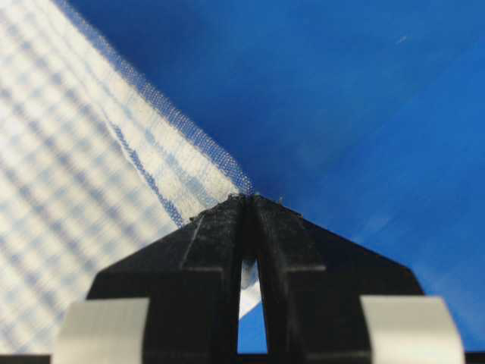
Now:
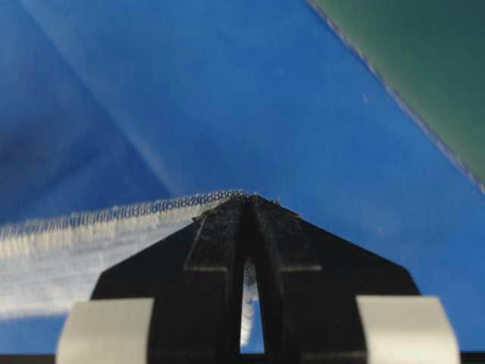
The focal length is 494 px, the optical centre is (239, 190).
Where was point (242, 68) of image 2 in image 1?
out of view
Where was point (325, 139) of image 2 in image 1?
out of view
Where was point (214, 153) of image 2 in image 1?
out of view
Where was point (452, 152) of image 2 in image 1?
out of view
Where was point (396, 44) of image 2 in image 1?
out of view
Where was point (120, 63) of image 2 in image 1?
out of view
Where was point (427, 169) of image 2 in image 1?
out of view
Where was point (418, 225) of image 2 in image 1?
[461, 28]
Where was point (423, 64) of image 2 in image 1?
out of view
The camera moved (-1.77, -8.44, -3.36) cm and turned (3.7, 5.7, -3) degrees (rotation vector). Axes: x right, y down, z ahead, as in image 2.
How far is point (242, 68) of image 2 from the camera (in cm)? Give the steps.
Match in image 1: out of view, so can't triangulate
Estimated depth ~ 33.5 cm
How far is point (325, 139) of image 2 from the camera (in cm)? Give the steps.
Match in image 1: out of view, so can't triangulate
Estimated depth ~ 32.2 cm
